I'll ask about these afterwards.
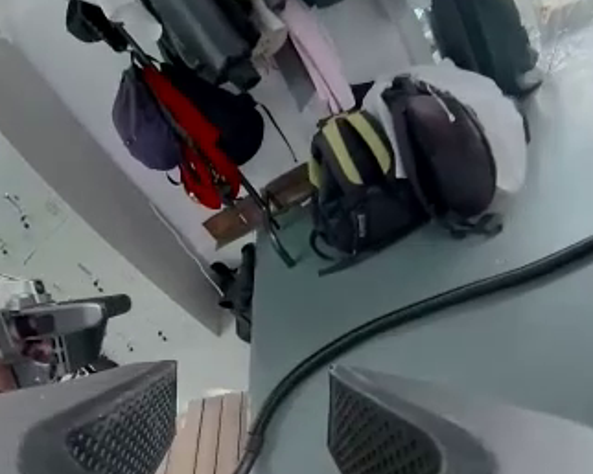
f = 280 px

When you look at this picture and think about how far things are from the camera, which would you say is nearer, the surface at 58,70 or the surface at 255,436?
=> surface at 255,436
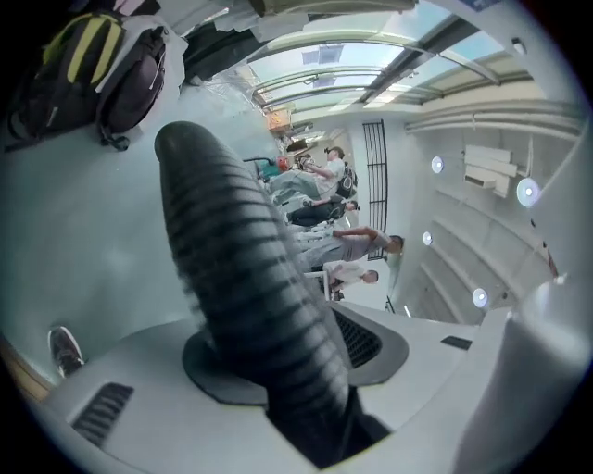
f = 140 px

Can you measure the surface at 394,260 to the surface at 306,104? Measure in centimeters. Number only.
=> 771.7
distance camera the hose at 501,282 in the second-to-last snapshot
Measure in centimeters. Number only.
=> 62.3
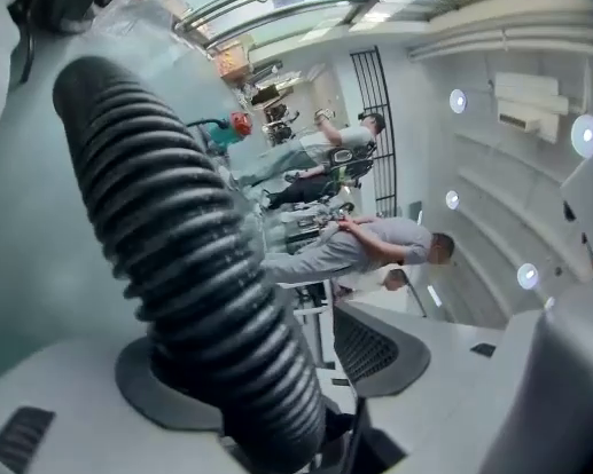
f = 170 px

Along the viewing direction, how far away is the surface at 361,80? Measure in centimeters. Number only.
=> 349.9
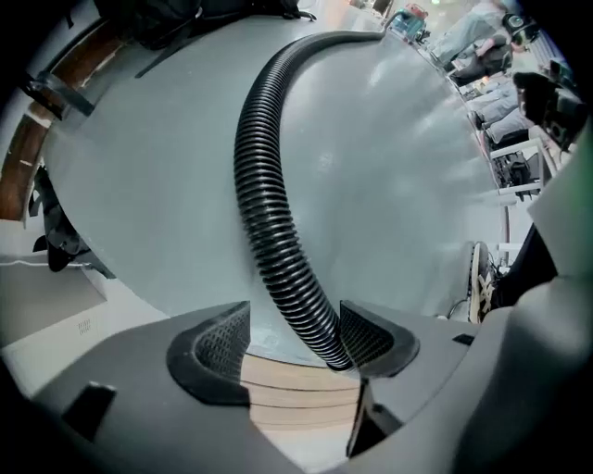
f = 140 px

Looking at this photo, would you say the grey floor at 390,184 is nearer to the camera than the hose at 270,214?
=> nope
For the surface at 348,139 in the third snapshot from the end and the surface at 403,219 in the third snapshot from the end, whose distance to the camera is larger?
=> surface at 403,219 in the third snapshot from the end
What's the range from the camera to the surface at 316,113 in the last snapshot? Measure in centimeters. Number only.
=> 13.4
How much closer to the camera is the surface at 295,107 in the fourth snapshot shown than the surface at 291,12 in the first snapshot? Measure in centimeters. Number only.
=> 53.2
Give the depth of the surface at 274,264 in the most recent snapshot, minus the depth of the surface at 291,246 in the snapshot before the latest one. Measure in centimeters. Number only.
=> -393.1
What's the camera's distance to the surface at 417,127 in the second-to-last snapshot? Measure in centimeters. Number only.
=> 424.8
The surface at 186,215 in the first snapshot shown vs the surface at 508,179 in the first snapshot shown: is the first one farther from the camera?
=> yep
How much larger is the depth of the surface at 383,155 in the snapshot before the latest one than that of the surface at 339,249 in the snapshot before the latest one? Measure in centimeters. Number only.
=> 378.4
